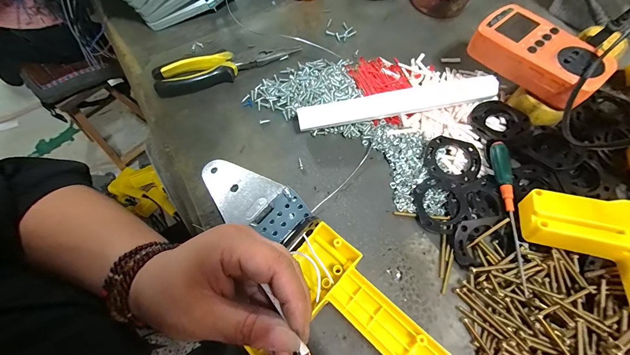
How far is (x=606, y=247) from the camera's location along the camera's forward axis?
0.222 meters

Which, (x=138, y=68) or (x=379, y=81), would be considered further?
(x=138, y=68)

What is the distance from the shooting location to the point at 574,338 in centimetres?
21.1

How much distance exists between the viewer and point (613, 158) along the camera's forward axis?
0.955 feet

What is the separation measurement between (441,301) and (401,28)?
0.378 m

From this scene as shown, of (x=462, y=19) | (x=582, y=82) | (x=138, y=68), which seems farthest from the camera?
(x=462, y=19)

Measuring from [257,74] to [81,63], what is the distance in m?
0.703

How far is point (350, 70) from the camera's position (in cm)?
36.3

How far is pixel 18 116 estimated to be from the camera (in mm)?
1299

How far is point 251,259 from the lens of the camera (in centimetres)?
15.8

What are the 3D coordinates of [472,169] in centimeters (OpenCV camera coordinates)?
(16.8, -0.8, 29.0)

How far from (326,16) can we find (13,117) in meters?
1.717

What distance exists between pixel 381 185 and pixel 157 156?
0.269 meters

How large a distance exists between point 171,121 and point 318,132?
7.17 inches

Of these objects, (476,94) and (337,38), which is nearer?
(476,94)

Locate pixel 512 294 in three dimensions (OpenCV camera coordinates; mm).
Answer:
(171, 101, 235)

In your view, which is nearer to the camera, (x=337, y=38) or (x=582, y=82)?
(x=582, y=82)

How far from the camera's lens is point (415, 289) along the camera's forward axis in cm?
24.4

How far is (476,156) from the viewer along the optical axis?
0.966 ft

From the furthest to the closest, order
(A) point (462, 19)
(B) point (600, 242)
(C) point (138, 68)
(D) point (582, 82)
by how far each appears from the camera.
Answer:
(A) point (462, 19) → (C) point (138, 68) → (D) point (582, 82) → (B) point (600, 242)

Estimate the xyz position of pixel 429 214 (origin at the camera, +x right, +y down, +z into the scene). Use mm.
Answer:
(118, 38, 278)

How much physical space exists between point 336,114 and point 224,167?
0.449 ft

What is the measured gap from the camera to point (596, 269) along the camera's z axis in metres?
0.234
